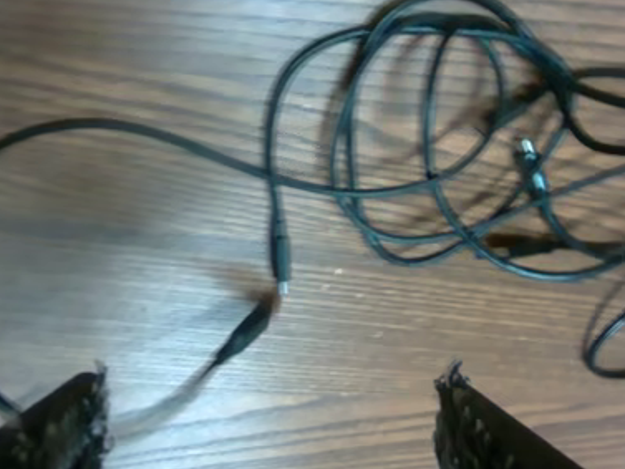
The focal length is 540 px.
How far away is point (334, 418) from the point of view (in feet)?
1.054

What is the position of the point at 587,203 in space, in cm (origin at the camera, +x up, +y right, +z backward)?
(1.7, 14.9, -30.2)

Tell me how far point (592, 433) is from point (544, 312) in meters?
0.118

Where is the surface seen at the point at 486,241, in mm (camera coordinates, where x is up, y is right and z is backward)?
(-3, 93, -296)

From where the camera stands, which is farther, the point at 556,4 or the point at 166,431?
the point at 166,431

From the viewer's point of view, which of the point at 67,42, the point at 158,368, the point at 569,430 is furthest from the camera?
the point at 569,430

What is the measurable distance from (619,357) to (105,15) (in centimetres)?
35.7

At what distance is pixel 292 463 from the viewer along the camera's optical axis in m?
0.328

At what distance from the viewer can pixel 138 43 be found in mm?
214

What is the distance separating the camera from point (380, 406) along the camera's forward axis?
32.6 cm

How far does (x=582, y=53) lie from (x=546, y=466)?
252 mm

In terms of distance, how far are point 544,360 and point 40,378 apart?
0.290 metres

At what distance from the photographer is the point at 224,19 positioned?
0.219 m

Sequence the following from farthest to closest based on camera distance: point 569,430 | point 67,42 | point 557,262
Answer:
point 569,430, point 557,262, point 67,42

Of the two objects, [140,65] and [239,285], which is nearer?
[140,65]

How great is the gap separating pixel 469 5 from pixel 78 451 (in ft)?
0.773

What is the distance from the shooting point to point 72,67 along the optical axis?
0.693 feet

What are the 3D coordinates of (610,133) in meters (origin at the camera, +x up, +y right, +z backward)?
(0.053, 0.155, -0.288)

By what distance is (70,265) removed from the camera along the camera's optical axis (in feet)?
0.802

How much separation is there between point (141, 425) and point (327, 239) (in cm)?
14.3

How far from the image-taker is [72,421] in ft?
0.257

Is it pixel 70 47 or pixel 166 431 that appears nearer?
pixel 70 47

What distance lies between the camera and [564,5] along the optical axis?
0.253 m
